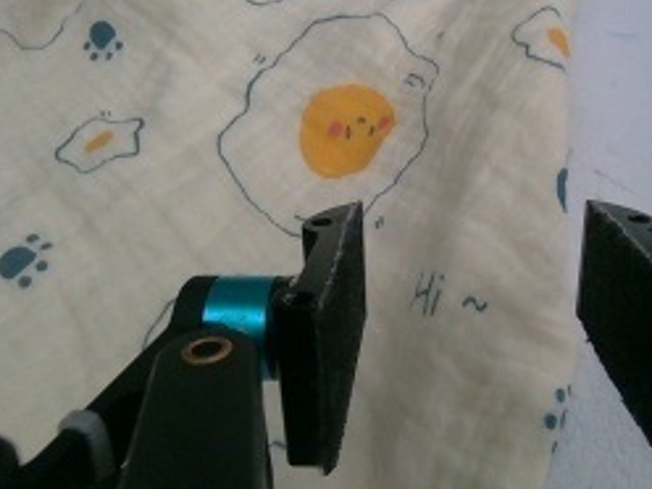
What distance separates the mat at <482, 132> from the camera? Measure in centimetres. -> 16.5
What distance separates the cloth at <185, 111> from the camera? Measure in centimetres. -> 20.5
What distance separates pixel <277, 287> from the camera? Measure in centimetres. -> 8.2
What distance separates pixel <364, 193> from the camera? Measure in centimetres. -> 17.6
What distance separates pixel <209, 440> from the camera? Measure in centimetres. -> 5.6
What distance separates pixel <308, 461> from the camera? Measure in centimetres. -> 7.8
